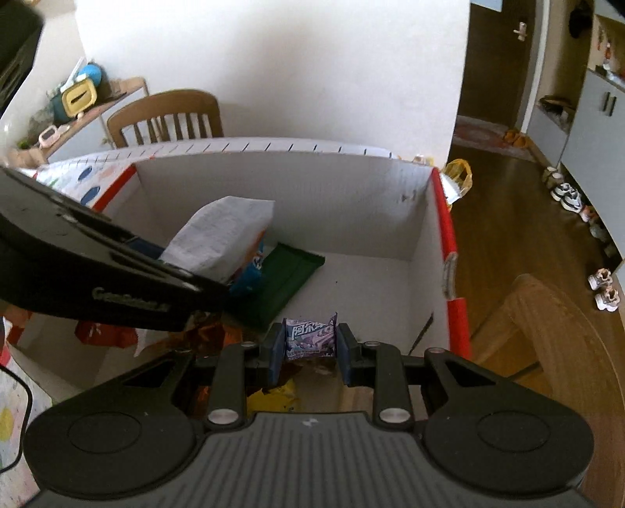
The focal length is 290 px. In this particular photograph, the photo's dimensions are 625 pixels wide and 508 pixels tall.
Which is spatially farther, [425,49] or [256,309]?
[425,49]

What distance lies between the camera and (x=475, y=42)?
1597mm

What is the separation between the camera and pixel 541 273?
1.104m

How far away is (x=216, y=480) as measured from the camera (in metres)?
0.037

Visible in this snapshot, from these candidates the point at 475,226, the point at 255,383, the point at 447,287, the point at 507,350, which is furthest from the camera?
the point at 475,226

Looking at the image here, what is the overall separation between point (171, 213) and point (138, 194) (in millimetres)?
42

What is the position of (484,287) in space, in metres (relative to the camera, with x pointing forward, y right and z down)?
(1.093, 0.752, 0.114)

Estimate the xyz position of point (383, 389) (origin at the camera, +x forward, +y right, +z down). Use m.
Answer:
(0.068, 0.019, 0.033)

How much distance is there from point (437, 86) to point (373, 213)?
91.6 centimetres

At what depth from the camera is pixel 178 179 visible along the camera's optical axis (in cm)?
24.7

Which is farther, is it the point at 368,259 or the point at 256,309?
the point at 368,259

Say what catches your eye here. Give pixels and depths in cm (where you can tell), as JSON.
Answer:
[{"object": "blue packet", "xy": [249, 274]}, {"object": "small purple packet", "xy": [311, 337], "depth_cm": 14.0}, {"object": "green packet", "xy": [289, 274], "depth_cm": 25.5}]

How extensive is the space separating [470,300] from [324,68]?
3.452ft

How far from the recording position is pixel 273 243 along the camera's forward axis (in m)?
0.286

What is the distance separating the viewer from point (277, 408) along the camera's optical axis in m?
0.154

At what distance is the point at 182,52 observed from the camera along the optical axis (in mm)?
851

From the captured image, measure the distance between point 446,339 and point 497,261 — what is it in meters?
1.339

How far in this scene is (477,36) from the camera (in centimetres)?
154.4
